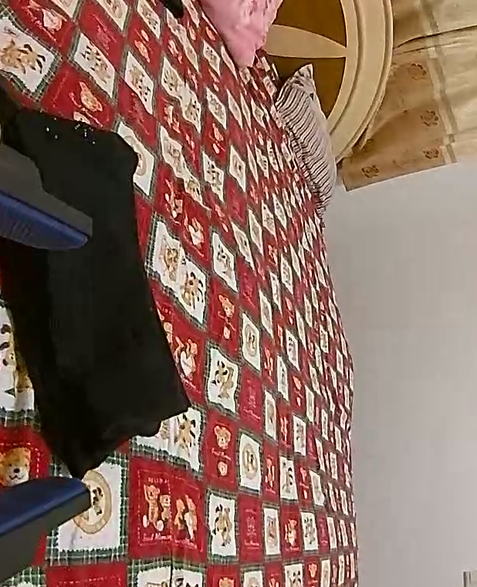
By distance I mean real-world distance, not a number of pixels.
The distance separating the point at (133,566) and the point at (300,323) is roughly 0.849 m.
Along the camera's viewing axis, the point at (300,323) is 1.150 m out.
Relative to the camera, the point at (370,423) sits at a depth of 2.183 m.
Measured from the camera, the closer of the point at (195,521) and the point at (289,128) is the point at (195,521).
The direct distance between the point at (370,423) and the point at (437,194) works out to 1.280 m.
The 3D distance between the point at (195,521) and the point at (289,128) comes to 1.514 m.
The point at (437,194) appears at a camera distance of 2.402 m.
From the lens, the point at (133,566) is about 0.350 m away.
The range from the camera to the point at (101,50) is 0.533 m.
